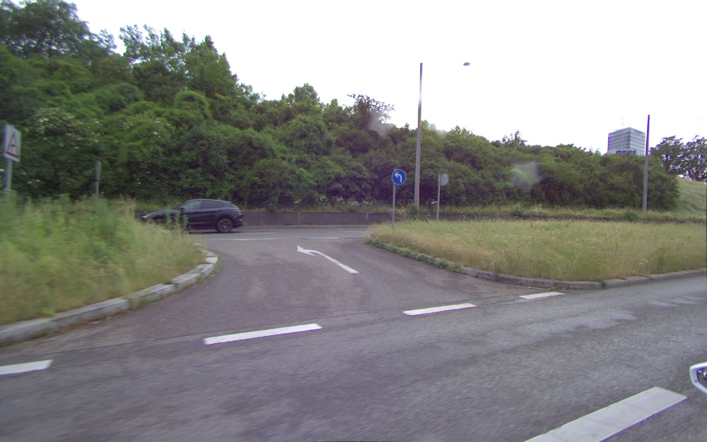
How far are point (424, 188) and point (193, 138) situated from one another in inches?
694

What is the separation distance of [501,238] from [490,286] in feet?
11.4

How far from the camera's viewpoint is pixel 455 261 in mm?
9984

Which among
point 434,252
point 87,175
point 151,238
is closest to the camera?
point 151,238

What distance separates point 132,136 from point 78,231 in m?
16.9

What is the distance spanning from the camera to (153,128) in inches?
809

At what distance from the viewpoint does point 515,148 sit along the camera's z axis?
46.7 m

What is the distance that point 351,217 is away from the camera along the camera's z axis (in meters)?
25.2

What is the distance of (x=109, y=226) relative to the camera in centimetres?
786

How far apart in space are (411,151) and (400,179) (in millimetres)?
16489

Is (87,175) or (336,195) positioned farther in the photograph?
(336,195)

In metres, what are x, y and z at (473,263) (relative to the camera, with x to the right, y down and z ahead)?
(3.21, 1.05, 9.88)

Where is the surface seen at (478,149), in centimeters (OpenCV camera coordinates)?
(1265, -735, 3735)

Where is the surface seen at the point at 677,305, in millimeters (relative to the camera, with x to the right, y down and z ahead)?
(6041, 1475, 6808)

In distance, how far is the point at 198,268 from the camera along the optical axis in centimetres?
768

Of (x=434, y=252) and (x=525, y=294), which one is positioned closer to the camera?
(x=525, y=294)

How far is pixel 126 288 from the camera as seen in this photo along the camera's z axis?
236 inches

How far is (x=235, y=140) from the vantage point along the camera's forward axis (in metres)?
23.6

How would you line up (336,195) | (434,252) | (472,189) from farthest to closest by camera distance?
1. (472,189)
2. (336,195)
3. (434,252)

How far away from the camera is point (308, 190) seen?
24886 millimetres

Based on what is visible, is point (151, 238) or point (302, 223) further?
point (302, 223)

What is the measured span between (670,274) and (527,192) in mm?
26336

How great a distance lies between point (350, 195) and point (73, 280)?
70.7ft
